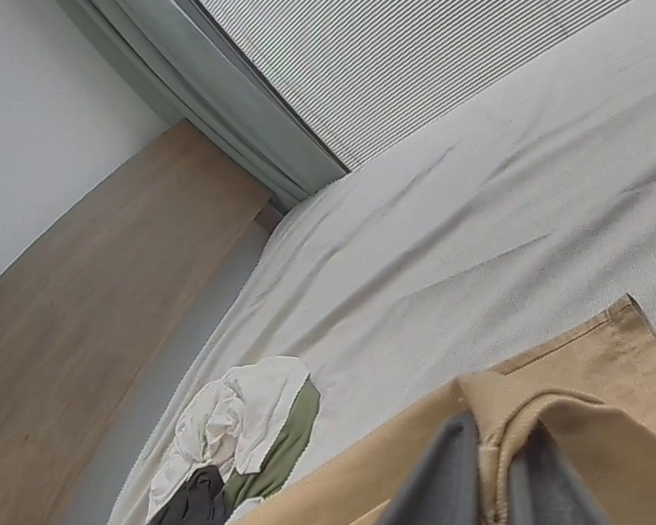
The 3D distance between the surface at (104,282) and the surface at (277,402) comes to 717 millimetres.
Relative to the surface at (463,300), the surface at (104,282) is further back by 646 millimetres.
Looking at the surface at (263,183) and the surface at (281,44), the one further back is the surface at (263,183).
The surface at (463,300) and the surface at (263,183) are 1150 millimetres apart.
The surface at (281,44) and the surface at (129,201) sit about 629 millimetres from each other.
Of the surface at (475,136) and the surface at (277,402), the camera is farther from the surface at (475,136).
